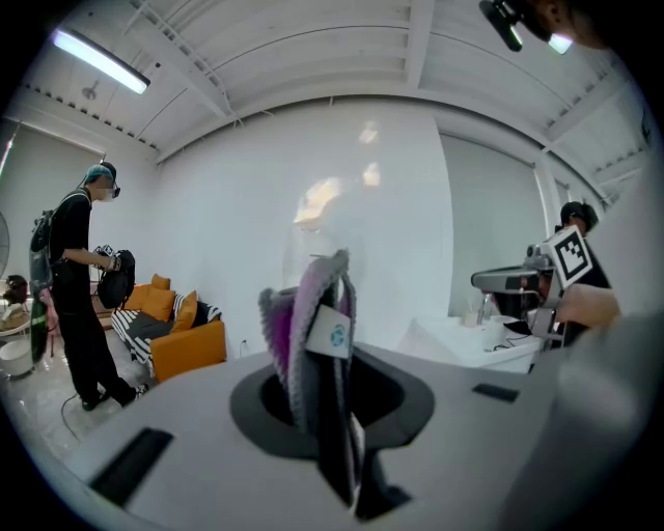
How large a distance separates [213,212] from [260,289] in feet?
3.158

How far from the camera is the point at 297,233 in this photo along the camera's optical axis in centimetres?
70.0

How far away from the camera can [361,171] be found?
3.456 ft

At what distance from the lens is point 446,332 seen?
0.760 meters

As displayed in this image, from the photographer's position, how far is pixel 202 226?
132.0cm

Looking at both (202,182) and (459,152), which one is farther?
(202,182)

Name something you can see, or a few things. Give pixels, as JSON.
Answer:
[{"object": "grey-and-purple cloth", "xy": [309, 329]}]

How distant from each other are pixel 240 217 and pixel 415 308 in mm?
1569

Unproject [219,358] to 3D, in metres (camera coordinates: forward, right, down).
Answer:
(1.149, -1.043, 0.868)

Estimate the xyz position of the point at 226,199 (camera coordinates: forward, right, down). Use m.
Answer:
(1.270, -1.000, -0.632)

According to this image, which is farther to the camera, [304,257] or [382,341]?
[382,341]

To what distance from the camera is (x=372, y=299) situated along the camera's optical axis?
3.353 feet

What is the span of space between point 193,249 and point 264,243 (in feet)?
3.091

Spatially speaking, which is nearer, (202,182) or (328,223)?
(328,223)

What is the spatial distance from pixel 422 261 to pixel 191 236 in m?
2.189

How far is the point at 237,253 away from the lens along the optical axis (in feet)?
4.015

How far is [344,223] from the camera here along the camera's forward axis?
1067 millimetres

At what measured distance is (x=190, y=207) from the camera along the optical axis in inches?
54.30
